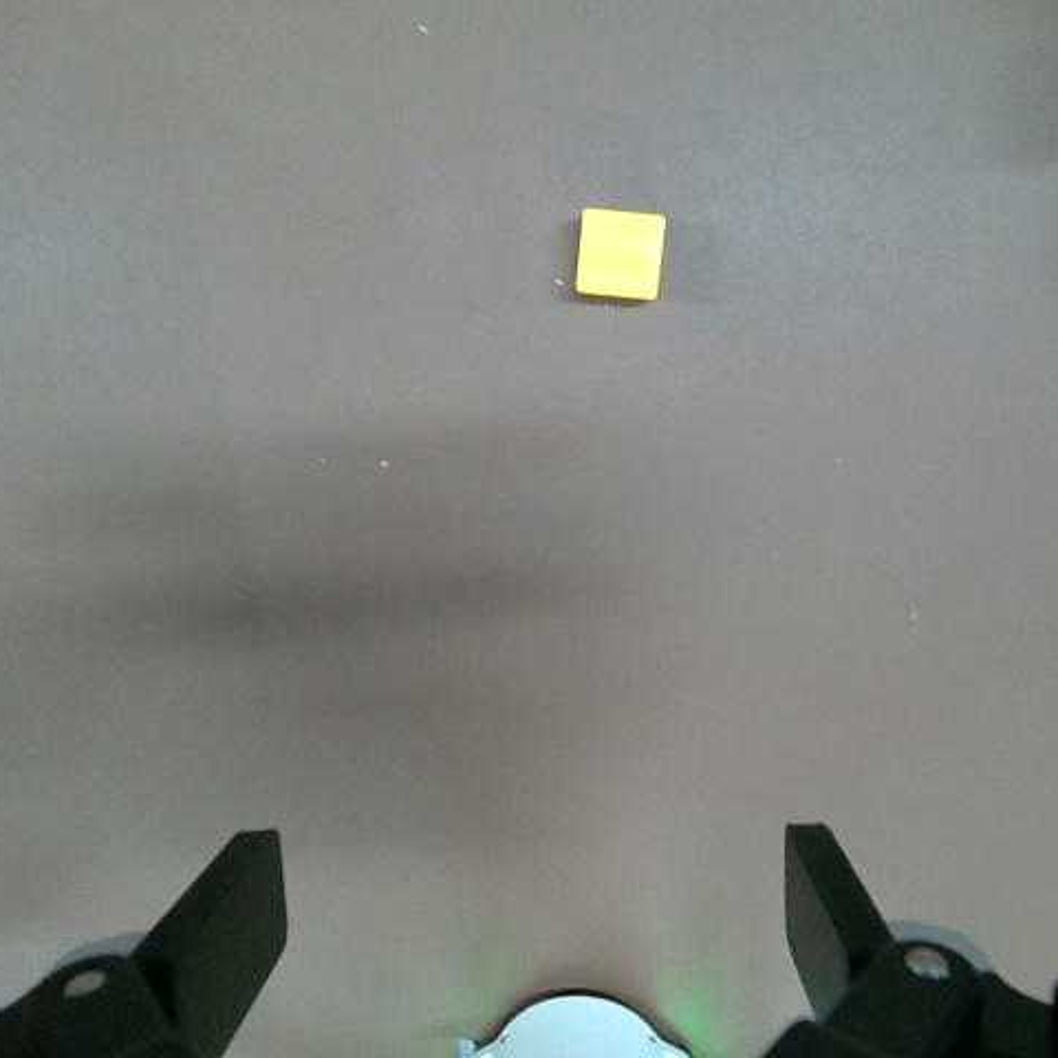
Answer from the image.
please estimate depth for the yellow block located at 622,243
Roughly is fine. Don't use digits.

Fifty-one centimetres

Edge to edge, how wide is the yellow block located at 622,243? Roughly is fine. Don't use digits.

Five centimetres

